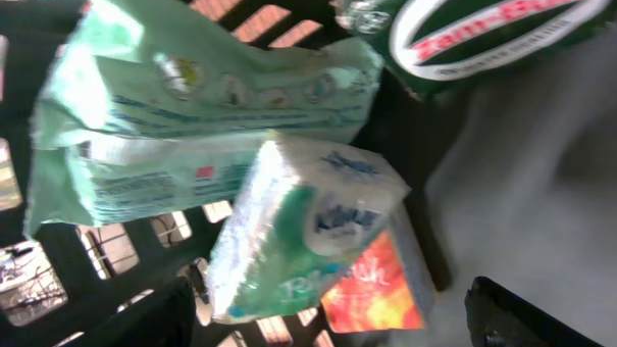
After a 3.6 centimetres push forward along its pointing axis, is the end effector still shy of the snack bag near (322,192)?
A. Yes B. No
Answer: B
